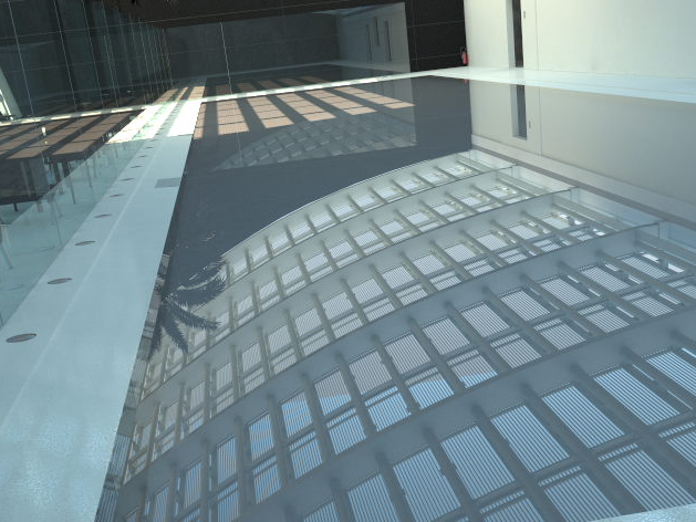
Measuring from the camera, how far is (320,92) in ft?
112

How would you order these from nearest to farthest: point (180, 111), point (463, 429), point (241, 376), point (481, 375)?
1. point (463, 429)
2. point (481, 375)
3. point (241, 376)
4. point (180, 111)

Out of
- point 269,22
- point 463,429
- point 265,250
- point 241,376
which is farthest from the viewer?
point 269,22

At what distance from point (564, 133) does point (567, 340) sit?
32.5 feet

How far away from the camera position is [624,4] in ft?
81.3

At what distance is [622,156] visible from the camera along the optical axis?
38.5 ft

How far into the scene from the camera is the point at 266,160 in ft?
50.8

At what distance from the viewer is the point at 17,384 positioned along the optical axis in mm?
5443

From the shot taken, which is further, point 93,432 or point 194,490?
point 93,432

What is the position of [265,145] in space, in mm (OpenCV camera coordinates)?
(-1501, -2060, 17976)

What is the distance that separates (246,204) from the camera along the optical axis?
11367 mm

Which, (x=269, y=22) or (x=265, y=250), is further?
(x=269, y=22)

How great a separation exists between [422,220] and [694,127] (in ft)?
20.4

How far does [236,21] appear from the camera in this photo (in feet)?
125

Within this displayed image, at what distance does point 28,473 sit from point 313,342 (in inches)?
78.9

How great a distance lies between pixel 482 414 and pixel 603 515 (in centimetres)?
110

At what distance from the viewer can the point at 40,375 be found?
221 inches

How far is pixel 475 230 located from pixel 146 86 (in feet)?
57.5

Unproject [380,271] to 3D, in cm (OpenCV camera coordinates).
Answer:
(24, 9, 734)

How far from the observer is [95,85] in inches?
565

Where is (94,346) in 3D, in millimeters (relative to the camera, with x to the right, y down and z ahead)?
(-1608, 547, 6136)

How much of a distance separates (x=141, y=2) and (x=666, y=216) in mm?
33680

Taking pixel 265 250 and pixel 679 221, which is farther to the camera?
pixel 265 250
